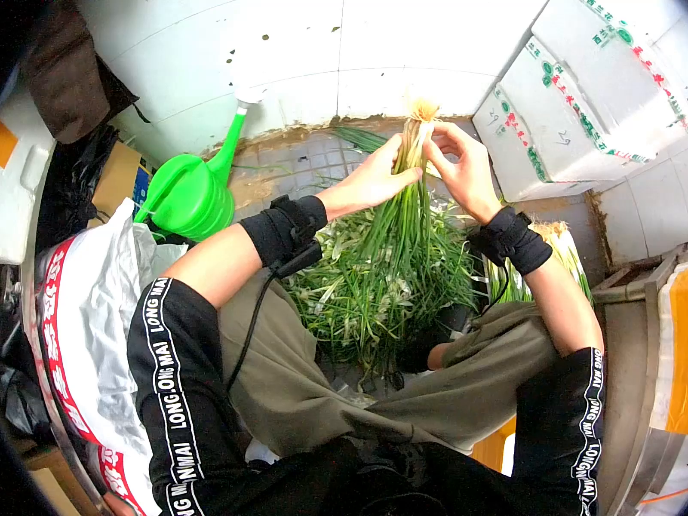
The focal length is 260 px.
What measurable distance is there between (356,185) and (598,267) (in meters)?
1.427

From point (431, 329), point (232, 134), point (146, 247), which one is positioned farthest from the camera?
point (431, 329)

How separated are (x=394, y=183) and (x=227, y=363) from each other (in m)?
0.300

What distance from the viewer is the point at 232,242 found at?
0.813ft

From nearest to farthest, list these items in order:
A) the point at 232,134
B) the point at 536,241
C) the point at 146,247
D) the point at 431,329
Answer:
the point at 536,241, the point at 146,247, the point at 232,134, the point at 431,329

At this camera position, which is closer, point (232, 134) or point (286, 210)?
point (286, 210)

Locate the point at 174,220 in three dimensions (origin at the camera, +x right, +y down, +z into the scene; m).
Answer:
(-0.477, -0.102, 0.619)

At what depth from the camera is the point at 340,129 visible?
0.915 m

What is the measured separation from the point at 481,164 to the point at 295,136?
2.587ft

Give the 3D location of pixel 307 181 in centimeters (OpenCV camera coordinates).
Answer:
(-13.1, -27.0, 89.6)

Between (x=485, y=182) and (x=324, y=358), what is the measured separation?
2.183ft

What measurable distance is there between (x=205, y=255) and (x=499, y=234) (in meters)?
0.339

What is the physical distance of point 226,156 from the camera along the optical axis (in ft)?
2.252

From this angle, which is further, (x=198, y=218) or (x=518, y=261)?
(x=198, y=218)

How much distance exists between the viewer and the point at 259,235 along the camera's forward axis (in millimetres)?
270

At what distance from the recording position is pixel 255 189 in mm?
874

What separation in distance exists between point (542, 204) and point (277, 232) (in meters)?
1.207

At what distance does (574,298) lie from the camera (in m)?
0.225

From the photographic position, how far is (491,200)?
289 mm

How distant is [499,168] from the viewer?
85.8cm

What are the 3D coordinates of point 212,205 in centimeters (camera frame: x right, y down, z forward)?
(-38.7, -15.1, 69.3)

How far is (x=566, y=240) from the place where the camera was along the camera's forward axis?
0.595 meters

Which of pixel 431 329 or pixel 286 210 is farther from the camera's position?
pixel 431 329
